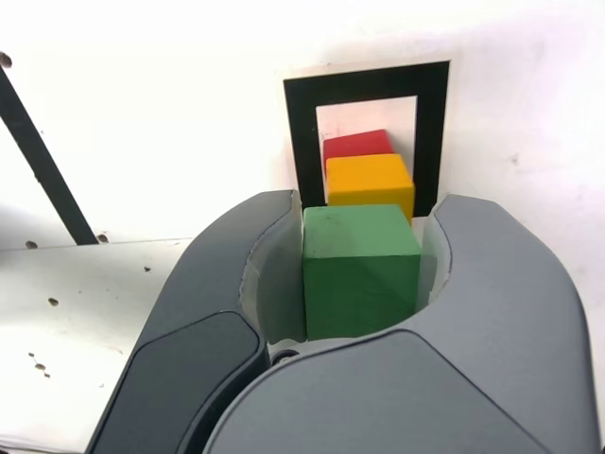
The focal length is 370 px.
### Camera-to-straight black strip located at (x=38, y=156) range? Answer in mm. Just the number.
257

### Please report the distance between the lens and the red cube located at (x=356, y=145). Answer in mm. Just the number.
229

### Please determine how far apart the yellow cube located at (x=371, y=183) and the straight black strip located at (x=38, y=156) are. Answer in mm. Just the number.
234

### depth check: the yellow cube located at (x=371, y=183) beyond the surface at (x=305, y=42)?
No

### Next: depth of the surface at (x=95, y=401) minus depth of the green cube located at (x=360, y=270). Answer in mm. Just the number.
319

